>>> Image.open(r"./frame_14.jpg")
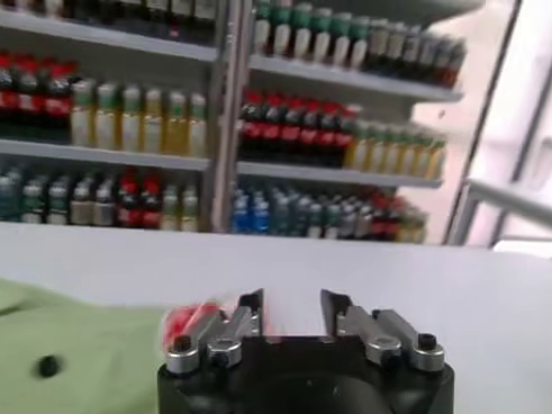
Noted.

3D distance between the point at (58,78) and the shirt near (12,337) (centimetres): 107.8
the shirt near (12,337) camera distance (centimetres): 26.4
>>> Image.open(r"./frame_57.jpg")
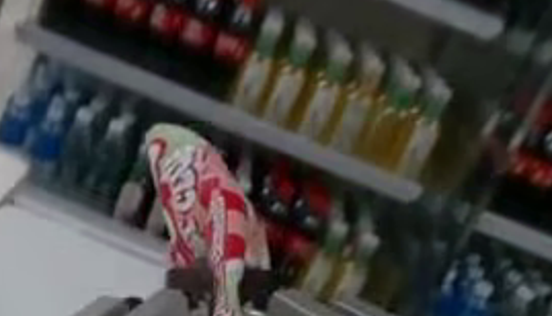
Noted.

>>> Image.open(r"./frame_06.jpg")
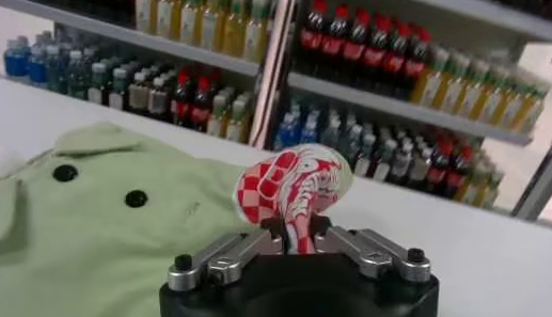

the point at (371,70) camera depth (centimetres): 117.7
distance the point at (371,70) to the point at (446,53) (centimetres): 24.9
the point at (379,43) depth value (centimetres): 114.1
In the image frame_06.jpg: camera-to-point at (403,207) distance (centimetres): 39.4
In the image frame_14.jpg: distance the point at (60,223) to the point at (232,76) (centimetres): 73.7
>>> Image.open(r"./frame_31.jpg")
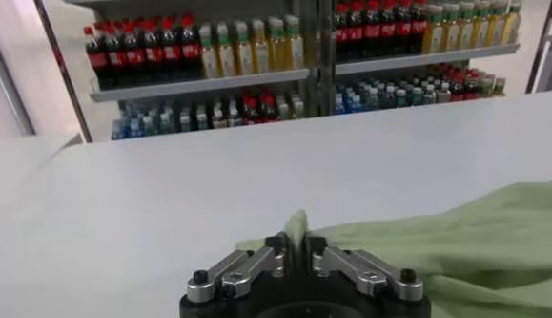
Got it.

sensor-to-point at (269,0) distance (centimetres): 148.8
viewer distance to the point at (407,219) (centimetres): 30.9
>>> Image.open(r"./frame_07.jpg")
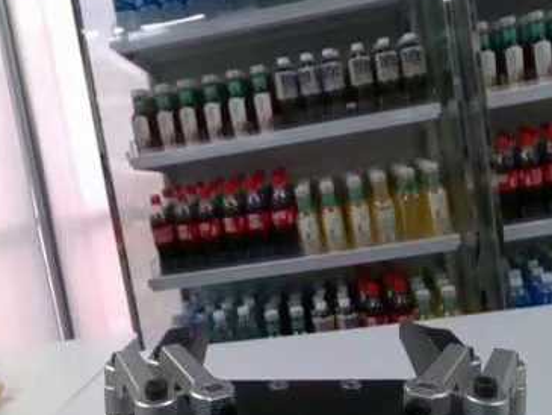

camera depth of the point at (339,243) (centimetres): 139.7
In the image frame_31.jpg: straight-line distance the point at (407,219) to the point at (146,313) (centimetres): 24.7
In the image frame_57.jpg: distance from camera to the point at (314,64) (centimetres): 139.4
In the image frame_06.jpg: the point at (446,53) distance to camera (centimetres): 113.4
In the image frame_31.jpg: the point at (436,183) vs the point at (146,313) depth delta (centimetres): 13.2
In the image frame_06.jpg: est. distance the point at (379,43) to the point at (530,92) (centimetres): 53.8
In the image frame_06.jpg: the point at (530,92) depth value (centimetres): 113.2
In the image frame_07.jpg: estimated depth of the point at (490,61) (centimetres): 134.5
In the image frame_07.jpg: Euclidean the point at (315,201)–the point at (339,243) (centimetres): 14.2
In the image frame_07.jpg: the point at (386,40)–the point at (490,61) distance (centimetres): 28.5
